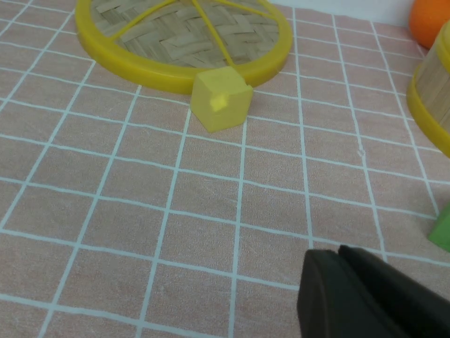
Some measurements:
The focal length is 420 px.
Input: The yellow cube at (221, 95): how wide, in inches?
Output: 2.3 inches.
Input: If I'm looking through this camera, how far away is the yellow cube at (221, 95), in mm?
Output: 346 millimetres.
